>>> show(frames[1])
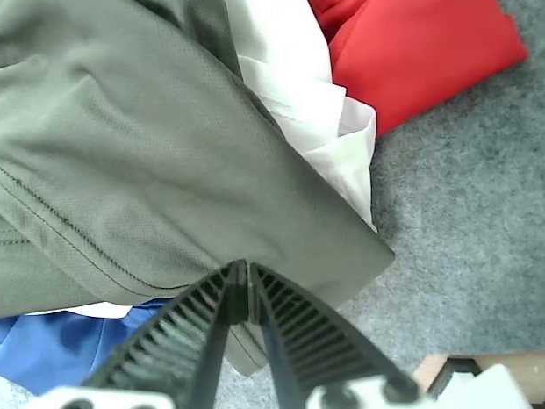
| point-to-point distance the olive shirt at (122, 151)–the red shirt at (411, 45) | 14 cm |
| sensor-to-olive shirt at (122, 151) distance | 17 cm |
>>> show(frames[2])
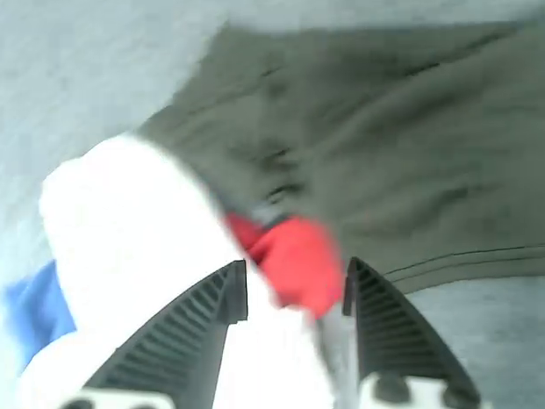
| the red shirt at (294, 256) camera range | 25 cm |
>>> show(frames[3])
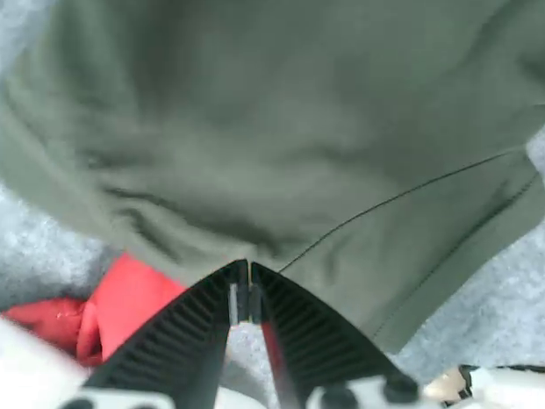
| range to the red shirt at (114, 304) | 17 cm |
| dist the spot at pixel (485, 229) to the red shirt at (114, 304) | 18 cm |
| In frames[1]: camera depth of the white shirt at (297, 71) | 17 cm |
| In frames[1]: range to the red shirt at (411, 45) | 18 cm |
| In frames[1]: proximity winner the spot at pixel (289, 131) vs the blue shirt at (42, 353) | the spot at pixel (289, 131) |
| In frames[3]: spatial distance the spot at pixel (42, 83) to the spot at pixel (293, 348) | 13 cm |
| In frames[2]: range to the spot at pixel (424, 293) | 27 cm |
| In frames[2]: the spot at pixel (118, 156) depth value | 28 cm |
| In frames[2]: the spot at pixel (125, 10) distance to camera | 31 cm |
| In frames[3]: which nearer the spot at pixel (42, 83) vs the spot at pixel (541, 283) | the spot at pixel (42, 83) |
